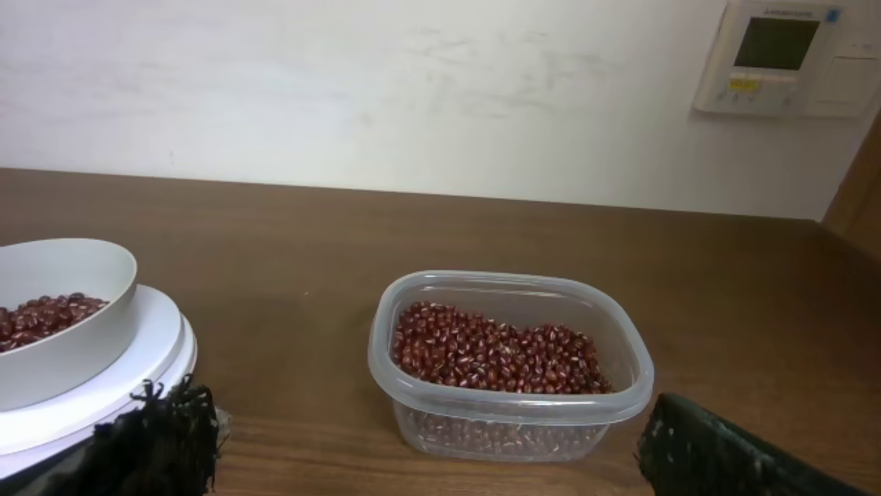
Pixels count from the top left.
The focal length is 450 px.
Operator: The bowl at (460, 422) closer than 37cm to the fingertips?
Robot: yes
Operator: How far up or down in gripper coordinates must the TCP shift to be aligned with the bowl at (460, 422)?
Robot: down by 11.6cm
